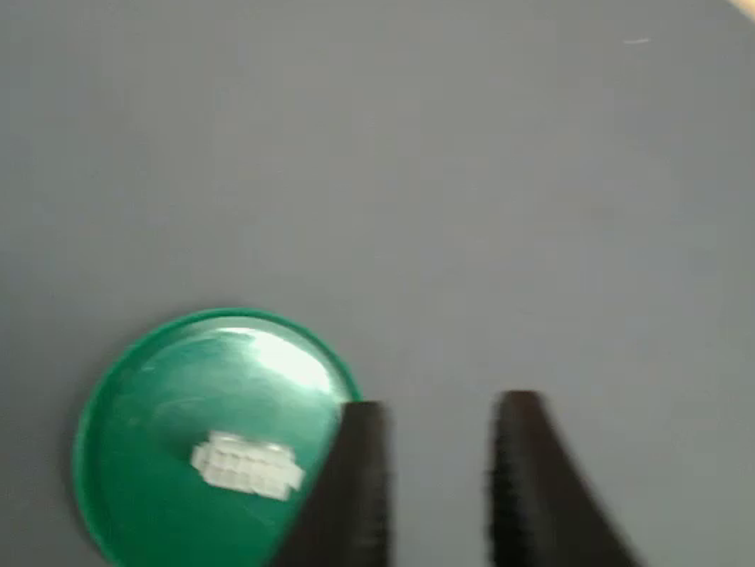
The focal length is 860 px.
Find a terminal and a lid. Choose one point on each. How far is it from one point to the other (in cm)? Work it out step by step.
Terminal: pixel (244, 465), depth ≈ 24.2 cm
Lid: pixel (157, 395), depth ≈ 25.5 cm
Gap across the image ≈ 3.3 cm
Depth gap = 25.5 − 24.2 = 1.3 cm
Total distance = √(gap across the image² + depth gap²) = √(3.3² + 1.3²) = 3.5 cm
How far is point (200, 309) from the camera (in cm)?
26.1
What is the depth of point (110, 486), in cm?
25.1
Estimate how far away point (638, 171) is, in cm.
28.9
